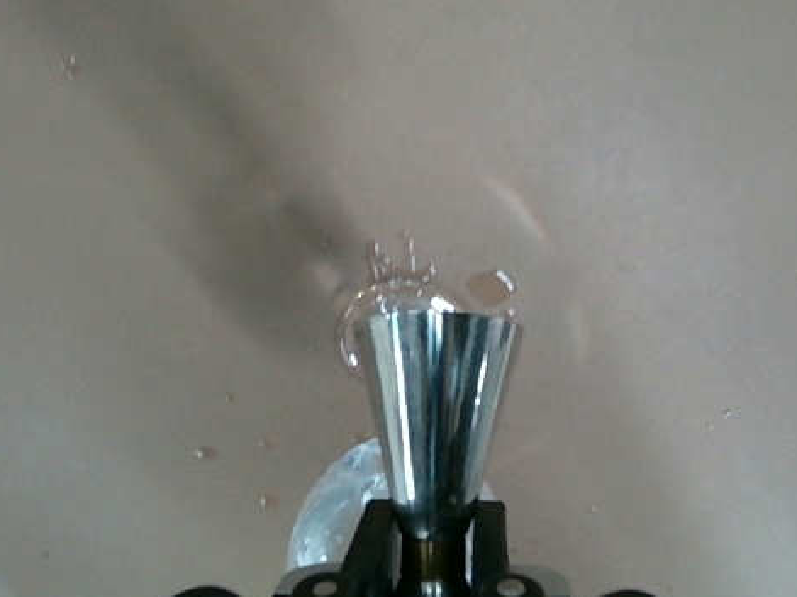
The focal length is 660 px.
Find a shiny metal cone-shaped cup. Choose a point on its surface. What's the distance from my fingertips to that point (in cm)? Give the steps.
Where the fingertips would meet: at (433, 566), depth: about 16.4 cm
Shiny metal cone-shaped cup: at (433, 365), depth: about 14.0 cm
Forward = object depth - fingertip depth = 14.0 - 16.4 = -2.4 cm
Right of the fingertips: about 0.1 cm
Down from the fingertips: about -5.2 cm
Straight-line distance = sqrt(forward^2 + right^2 + down^2) = sqrt((-2.4)^2 + 0.1^2 + (-5.2)^2) = 5.7 cm
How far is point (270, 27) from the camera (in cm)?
26.6
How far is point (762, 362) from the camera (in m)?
0.378
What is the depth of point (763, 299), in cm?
35.5
